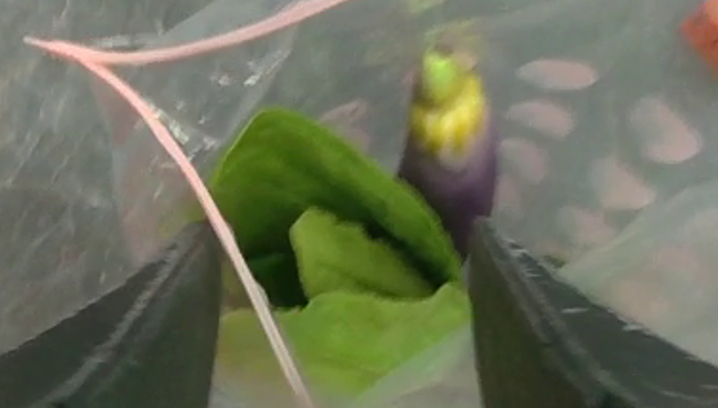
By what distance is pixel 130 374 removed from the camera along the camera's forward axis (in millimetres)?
86

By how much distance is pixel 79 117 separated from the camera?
0.433 metres

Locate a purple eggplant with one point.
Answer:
(452,151)

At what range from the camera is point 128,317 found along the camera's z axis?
0.321 feet

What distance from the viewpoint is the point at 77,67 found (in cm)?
44.0

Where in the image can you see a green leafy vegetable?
(334, 246)

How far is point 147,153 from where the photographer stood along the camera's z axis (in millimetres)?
435

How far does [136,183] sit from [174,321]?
33.8cm

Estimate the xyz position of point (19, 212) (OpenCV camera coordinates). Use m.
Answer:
(-0.171, 0.004, 0.415)

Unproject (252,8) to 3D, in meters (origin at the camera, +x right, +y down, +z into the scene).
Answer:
(-0.061, -0.111, 0.461)

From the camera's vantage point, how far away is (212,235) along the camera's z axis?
0.445ft

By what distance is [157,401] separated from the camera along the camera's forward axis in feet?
0.319

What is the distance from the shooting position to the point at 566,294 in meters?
0.106
